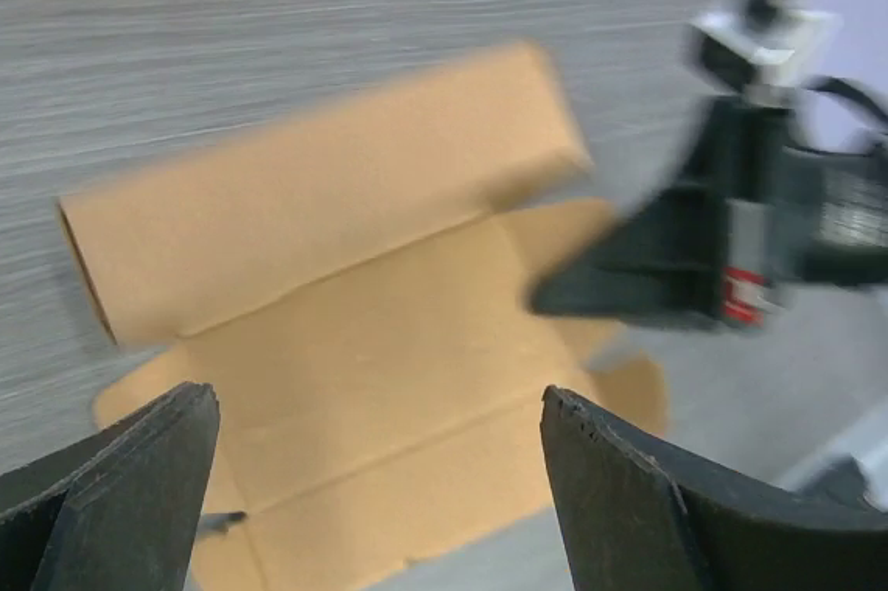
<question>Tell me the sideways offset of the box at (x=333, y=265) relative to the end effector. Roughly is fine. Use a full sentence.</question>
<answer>The lateral move that lines the hand up with the box at (x=333, y=265) is 2 cm left.</answer>
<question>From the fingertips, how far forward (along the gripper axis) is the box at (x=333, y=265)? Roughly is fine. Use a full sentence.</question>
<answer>Projected onto the approach axis, the distance from the fingertips to the box at (x=333, y=265) comes to 8 cm.</answer>
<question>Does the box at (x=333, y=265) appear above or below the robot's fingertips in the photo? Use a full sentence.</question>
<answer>The box at (x=333, y=265) appears above the robot's fingertips in the photo.</answer>
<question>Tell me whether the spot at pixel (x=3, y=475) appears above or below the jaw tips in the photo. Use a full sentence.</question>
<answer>In the photo, the spot at pixel (x=3, y=475) is below the jaw tips.</answer>
